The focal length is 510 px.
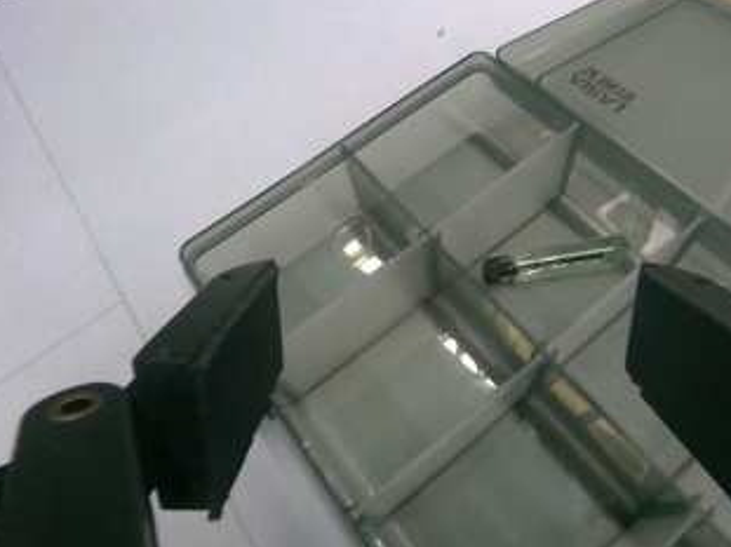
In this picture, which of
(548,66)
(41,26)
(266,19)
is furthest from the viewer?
(41,26)

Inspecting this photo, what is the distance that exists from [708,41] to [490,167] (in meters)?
0.122

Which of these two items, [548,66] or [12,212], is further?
[12,212]

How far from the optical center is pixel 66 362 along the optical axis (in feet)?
0.669

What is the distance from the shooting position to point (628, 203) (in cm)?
19.0

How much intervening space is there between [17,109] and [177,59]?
0.085 m

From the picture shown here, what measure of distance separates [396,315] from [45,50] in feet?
0.854

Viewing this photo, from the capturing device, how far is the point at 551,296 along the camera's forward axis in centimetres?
17.9

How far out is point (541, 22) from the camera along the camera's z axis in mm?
243

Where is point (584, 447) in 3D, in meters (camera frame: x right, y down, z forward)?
(0.068, 0.054, 0.154)

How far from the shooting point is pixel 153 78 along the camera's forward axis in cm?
27.0

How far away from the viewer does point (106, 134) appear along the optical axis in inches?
10.10

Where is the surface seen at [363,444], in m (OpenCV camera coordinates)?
(0.000, 0.056, 0.168)

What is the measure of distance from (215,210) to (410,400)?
11.8cm

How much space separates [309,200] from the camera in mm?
185

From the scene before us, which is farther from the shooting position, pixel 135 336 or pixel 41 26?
pixel 41 26

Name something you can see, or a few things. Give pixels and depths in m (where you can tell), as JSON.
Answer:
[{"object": "thin dividers", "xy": [381, 296], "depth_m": 0.161}, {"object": "small glass-like tube", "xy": [558, 261]}]

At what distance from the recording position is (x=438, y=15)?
25.6 cm
